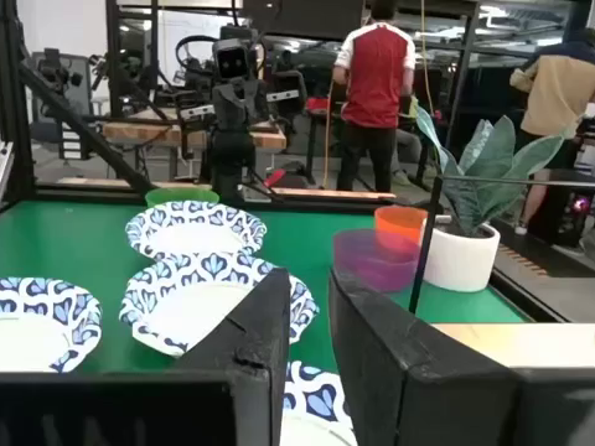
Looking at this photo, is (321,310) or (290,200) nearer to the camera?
(321,310)

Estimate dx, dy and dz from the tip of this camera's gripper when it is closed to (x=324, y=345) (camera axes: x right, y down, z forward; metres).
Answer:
(0.021, 0.101, 0.290)

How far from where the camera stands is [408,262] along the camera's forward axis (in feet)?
1.816

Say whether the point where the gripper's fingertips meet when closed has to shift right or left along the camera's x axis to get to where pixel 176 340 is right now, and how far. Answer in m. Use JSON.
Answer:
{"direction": "left", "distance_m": 0.116}

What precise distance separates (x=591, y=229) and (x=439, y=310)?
4.292 metres

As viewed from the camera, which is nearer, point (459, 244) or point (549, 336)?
point (549, 336)

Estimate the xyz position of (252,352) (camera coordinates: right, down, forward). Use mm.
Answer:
(-7, 20, 63)

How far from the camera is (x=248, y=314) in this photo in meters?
0.077

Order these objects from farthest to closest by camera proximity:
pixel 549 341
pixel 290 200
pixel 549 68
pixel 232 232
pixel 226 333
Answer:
pixel 549 68
pixel 290 200
pixel 232 232
pixel 549 341
pixel 226 333

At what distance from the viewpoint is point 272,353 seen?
0.208ft

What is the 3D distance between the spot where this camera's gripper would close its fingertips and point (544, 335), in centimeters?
34.1

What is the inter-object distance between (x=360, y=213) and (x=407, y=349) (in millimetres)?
766

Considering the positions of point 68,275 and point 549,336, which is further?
point 68,275

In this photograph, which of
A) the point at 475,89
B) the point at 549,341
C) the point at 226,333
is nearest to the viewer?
the point at 226,333

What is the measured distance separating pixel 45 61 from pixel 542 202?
382.7 centimetres

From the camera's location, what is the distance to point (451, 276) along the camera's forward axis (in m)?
0.539

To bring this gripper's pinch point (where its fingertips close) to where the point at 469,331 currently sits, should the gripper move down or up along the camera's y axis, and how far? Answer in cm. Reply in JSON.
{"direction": "down", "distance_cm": 7.6}

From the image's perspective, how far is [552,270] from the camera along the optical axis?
3.041 meters

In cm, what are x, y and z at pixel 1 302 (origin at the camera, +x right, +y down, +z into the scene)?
(-27.3, 7.4, 35.6)

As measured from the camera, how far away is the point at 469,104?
15.727ft

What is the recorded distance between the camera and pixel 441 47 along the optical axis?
4553mm

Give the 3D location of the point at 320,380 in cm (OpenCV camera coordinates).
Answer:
(1.6, 11.3, 28.9)

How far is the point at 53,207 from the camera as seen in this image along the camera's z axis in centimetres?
69.1

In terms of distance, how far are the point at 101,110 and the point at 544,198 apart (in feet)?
11.726

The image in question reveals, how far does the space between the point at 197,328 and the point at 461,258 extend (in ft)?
1.121

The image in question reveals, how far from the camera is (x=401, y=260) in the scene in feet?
1.871

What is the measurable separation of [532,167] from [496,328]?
0.735ft
